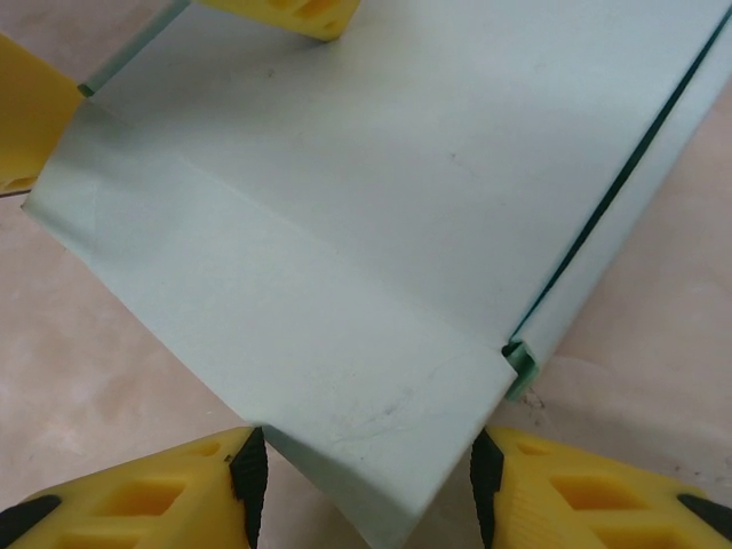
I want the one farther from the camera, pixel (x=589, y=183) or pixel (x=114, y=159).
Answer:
Pixel (x=114, y=159).
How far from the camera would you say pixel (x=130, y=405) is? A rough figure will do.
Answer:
14 cm.
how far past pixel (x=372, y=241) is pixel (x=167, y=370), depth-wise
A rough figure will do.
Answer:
4 cm.
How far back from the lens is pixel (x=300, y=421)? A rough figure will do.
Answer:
9 cm.
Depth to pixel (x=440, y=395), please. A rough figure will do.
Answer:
8 cm.
